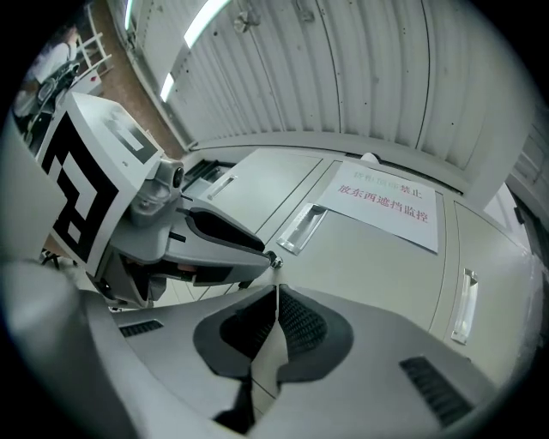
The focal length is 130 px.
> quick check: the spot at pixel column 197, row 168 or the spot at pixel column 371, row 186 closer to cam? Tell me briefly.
Should be the spot at pixel column 371, row 186.
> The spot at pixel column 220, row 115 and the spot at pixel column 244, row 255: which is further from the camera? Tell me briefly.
The spot at pixel column 220, row 115 is further away.
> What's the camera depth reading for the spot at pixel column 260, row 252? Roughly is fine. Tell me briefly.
I'd estimate 5 inches.
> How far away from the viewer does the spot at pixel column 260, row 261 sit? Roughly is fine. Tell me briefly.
5 inches from the camera.
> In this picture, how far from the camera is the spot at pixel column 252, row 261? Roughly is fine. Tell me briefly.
Maybe 4 inches.
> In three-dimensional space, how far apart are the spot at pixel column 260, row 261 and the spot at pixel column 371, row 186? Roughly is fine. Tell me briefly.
approx 10 inches
